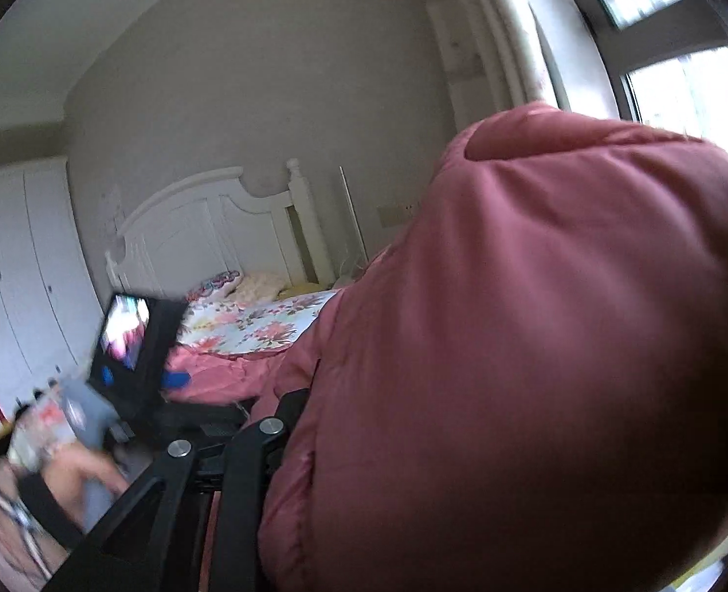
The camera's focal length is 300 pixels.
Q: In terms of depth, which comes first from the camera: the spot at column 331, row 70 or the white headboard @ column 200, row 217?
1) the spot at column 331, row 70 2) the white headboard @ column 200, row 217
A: 1)
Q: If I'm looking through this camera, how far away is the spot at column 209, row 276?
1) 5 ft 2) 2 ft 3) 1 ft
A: 1)
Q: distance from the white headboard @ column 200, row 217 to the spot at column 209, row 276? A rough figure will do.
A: 1 ft
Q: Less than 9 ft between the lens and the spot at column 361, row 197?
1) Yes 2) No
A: 1)
